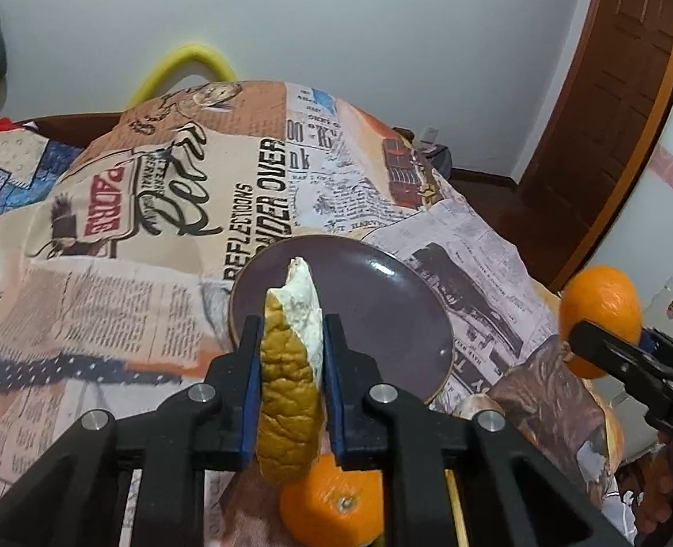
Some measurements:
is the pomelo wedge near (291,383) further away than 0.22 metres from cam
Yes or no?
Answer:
No
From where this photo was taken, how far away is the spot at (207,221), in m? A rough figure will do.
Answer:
In this image, the depth of the spot at (207,221) is roughly 0.37 metres.
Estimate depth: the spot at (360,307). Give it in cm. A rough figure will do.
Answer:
The estimated depth of the spot at (360,307) from the camera is 32 centimetres.
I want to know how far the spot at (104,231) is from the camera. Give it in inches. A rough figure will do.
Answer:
The spot at (104,231) has a depth from the camera of 11 inches.
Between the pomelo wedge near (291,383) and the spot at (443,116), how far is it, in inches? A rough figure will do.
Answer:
Measured in 3D, the distance from the spot at (443,116) to the pomelo wedge near (291,383) is 78 inches.
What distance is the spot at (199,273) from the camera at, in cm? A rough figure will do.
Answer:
In camera coordinates, the spot at (199,273) has a depth of 29 centimetres.
